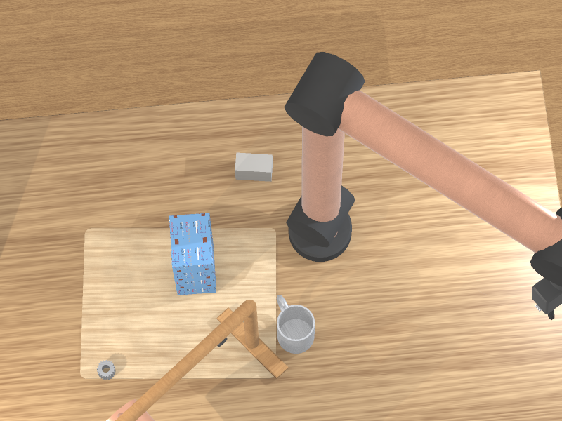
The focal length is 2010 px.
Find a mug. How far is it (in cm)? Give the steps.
Pixel: (294, 327)
Opposite edges: (295, 304), (295, 353)
Span in the image = 353 − 304 = 49 px
True span ≈ 9.3 cm
Distance = focal length × true span / span in the image = 2010 × 9.3 / 49 = 381.5 cm
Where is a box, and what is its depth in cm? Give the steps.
Pixel: (192, 253)
Opposite edges: (172, 255), (214, 252)
Span in the image = √((214 − 172)² + (255 − 252)²) = 42 px
True span ≈ 7.5 cm
Distance = focal length × true span / span in the image = 2010 × 7.5 / 42 = 358.9 cm
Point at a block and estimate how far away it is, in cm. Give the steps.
Pixel: (253, 167)
Opposite edges: (235, 165), (272, 168)
Span in the image = √((272 − 235)² + (168 − 165)²) = 37 px
True span ≈ 6.9 cm
Distance = focal length × true span / span in the image = 2010 × 6.9 / 37 = 374.8 cm
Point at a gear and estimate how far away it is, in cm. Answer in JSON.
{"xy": [103, 366], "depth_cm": 368.6}
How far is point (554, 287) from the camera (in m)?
3.300
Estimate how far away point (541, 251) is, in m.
3.173
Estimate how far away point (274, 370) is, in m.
3.683
